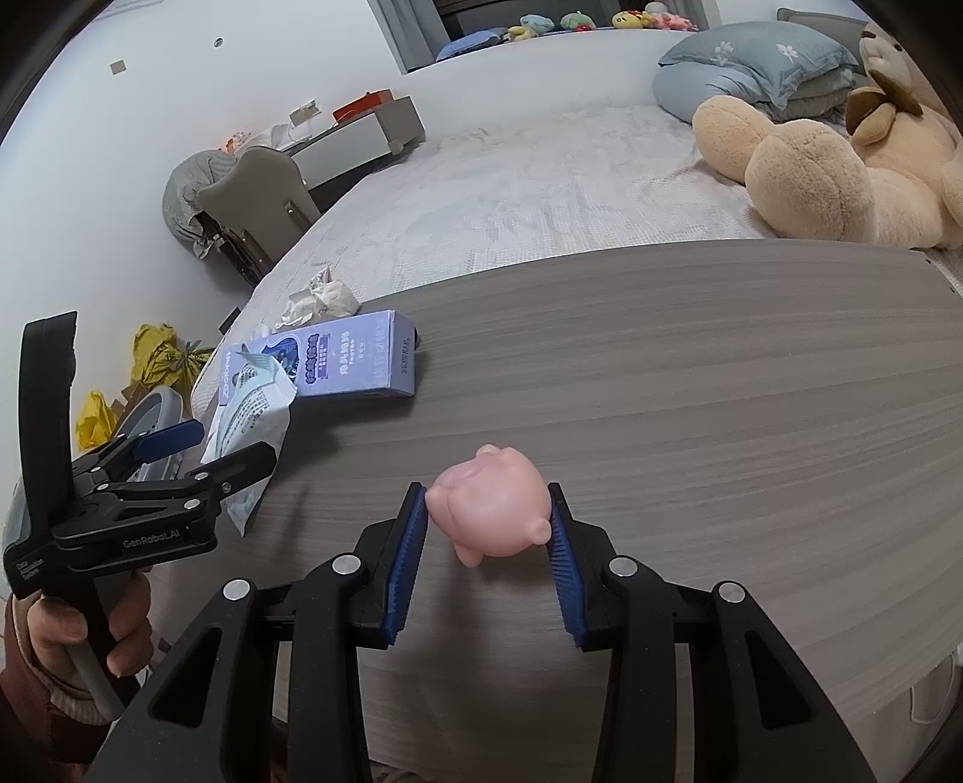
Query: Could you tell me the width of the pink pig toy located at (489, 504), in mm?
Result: 33mm
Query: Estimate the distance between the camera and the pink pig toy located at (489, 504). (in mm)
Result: 100mm
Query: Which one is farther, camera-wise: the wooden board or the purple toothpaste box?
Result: the purple toothpaste box
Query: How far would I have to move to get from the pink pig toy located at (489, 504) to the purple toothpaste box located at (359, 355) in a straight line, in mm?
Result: 128mm
